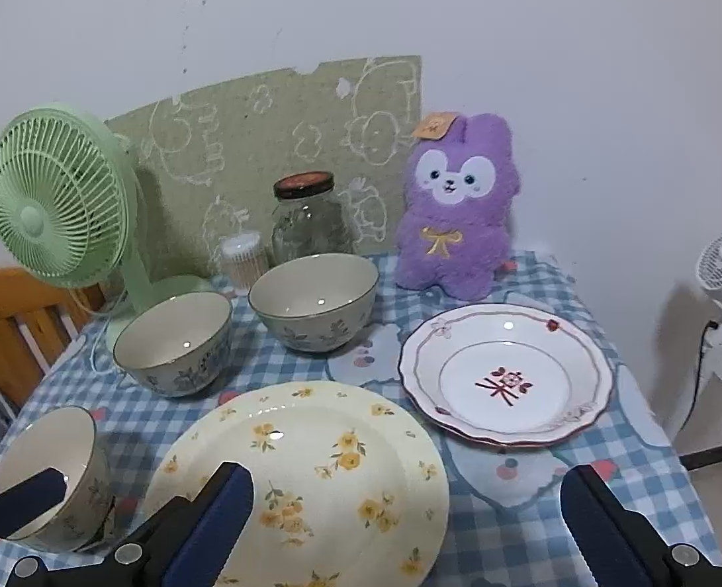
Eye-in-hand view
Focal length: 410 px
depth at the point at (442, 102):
47.4 centimeters.
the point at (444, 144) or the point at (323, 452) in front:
The point at (323, 452).
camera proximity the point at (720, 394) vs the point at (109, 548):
The point at (109, 548).
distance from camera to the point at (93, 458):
21.9 centimeters.
